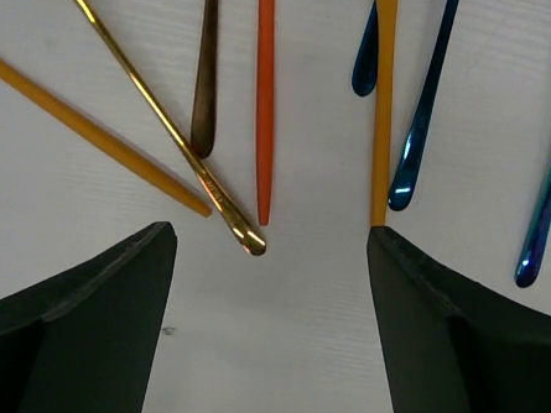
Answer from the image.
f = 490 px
Is the orange knife at [264, 48] further back in the scene than the spot at pixel [266, 312]? (Y/N)
N.
Depth reading at the spot at pixel [473, 89]? Give it in m. Reply in plain English.
Estimated at 0.217 m.
How far off is the spot at pixel [208, 1] from whoever took this picture? Give it in m. Reply in plain English.
Its depth is about 0.201 m.
Find the depth of the spot at pixel [109, 346]. Give it in m. Reply in plain English.
Around 0.102 m.
Along the viewing direction, how far away is the spot at pixel [228, 356]? Give it in m. Reply in plain English.
0.288 m.
How far away from the viewer does the spot at pixel [520, 294] sit? Give it in m. Reply in plain English.
I'd estimate 0.267 m.
